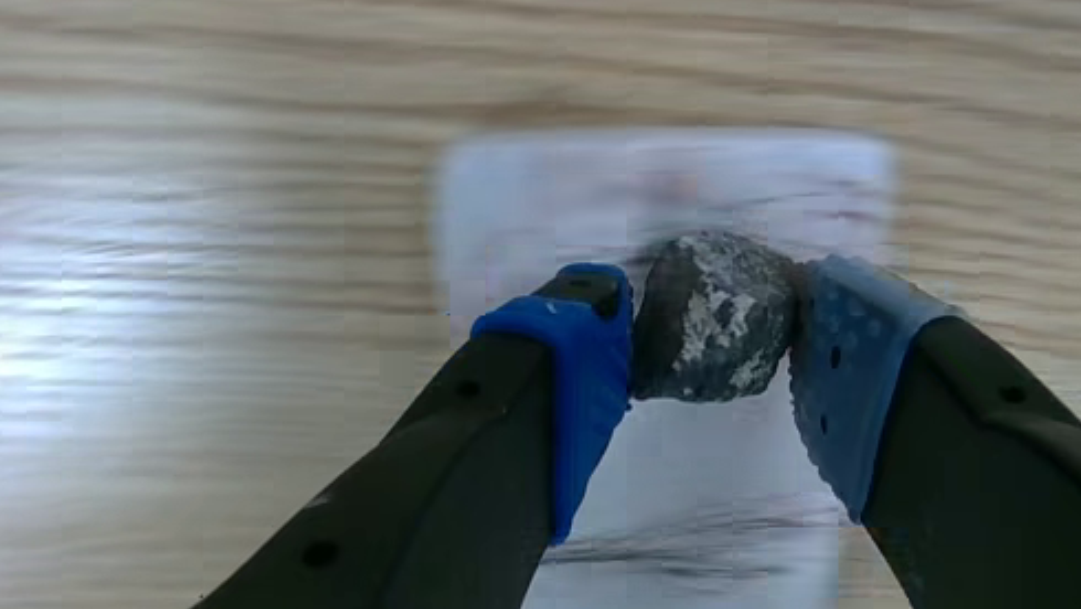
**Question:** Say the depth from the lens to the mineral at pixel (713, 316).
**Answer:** 12.3 cm

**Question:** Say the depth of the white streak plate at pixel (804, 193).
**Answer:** 11.6 cm

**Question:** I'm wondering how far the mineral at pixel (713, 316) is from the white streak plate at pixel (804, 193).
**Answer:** 2.1 cm

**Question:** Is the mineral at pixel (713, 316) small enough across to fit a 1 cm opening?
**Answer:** No

